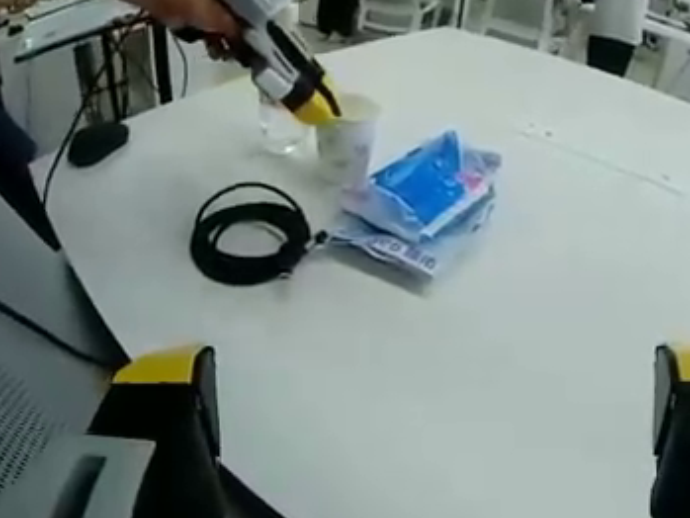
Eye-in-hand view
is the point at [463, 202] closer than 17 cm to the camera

Nope.

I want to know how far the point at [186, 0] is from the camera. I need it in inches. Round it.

Close to 11 in.

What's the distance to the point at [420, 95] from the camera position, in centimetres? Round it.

65 cm from the camera.

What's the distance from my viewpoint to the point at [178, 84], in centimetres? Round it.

Its depth is about 188 cm.

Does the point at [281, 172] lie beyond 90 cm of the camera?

Nope.

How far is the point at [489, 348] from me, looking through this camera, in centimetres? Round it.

Its depth is about 29 cm.

